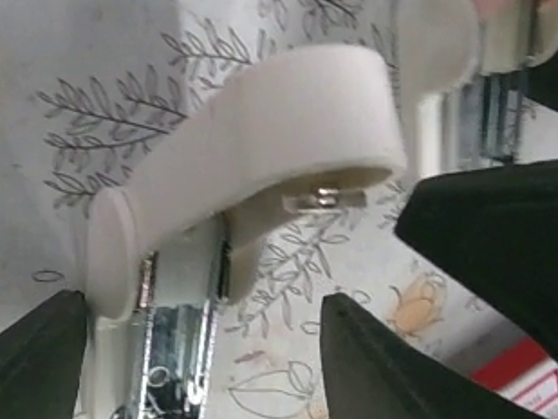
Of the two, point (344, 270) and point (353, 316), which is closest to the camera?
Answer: point (353, 316)
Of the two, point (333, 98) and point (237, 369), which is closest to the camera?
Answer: point (333, 98)
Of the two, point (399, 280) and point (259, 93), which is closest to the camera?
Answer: point (259, 93)
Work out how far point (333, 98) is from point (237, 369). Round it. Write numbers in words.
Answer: nine centimetres
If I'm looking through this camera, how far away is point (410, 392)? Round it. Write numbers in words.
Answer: nine centimetres
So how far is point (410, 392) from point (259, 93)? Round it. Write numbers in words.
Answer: five centimetres
